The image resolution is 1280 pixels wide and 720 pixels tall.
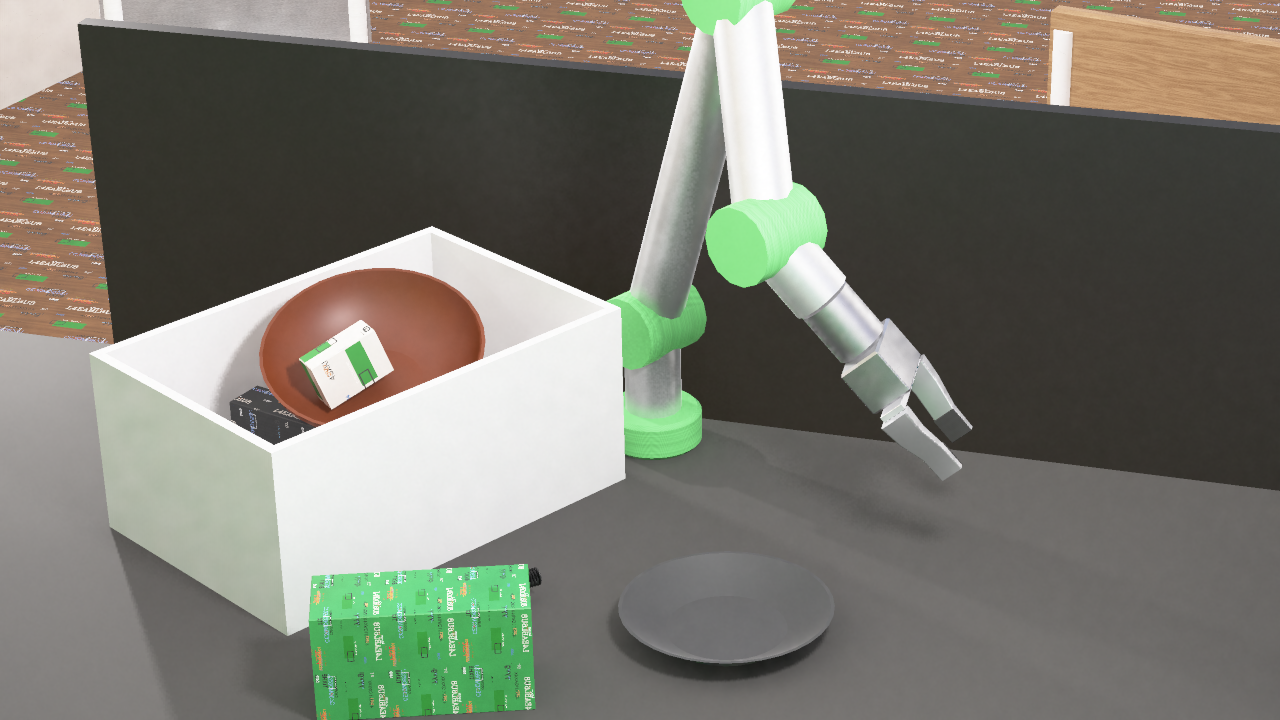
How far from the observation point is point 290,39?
2935mm

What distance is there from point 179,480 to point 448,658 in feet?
1.075

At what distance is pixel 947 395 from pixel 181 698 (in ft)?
2.229

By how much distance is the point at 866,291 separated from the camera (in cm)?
284.5

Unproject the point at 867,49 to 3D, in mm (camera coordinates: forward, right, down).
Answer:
(6244, 506, -691)

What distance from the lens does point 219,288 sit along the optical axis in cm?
308.4

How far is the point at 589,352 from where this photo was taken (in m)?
2.451

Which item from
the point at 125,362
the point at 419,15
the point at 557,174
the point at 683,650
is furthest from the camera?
the point at 419,15

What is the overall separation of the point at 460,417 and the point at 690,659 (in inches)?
12.13

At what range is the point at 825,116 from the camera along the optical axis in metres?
2.776

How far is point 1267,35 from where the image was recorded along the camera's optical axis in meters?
6.273

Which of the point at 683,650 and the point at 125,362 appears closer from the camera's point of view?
the point at 683,650

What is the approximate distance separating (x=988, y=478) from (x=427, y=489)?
0.517 metres

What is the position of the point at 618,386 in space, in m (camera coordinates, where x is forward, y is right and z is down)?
(2.491, -0.019, 0.024)

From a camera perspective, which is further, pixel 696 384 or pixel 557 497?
pixel 696 384

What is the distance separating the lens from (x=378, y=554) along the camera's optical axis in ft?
7.702

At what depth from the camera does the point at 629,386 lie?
8.405 ft

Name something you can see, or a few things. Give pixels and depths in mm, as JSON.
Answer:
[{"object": "bowl", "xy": [401, 321], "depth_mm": 2499}]
